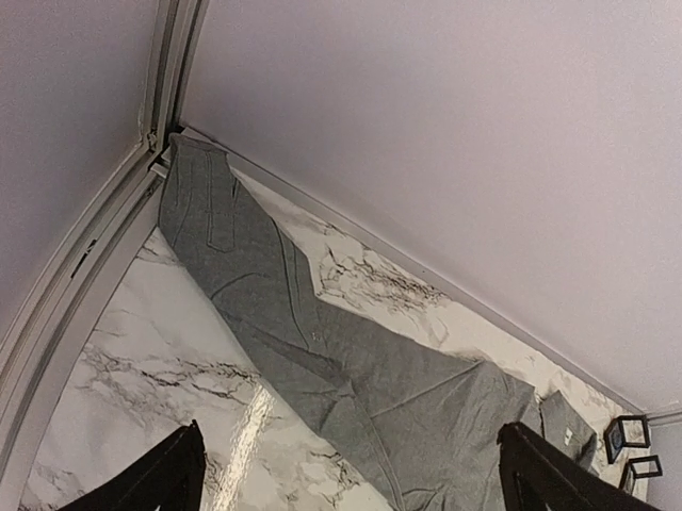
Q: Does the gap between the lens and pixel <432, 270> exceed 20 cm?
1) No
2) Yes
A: 2
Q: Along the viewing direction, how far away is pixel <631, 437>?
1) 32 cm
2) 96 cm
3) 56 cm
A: 3
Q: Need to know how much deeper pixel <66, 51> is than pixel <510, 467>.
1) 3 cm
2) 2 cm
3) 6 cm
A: 3
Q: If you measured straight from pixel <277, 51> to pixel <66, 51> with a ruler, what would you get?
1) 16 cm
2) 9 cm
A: 1
